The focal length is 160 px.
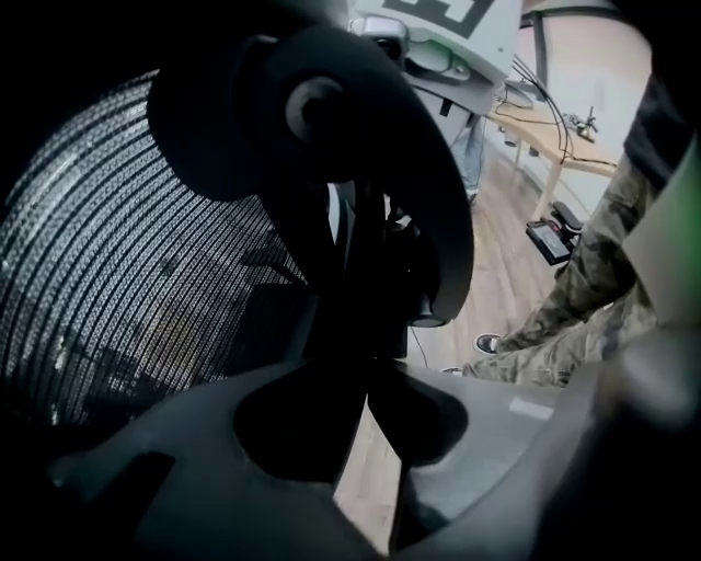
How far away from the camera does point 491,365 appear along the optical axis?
0.605 m

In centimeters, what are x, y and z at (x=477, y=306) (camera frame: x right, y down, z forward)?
(69.2, 15.8, 77.5)

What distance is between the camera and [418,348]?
80.1 cm

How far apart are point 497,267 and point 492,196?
73.5 centimetres

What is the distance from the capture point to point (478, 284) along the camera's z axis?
826mm

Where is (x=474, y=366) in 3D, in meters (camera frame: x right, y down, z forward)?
(0.605, 0.436, 0.640)

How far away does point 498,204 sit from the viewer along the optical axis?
1.005 metres

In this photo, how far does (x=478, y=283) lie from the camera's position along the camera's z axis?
0.829 m

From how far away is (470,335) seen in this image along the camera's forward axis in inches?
28.30

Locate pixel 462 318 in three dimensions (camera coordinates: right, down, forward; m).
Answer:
(0.601, 0.219, 0.779)

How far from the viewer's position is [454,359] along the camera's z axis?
2.297ft

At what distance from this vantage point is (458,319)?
78.6cm

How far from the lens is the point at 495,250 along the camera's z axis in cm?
86.9
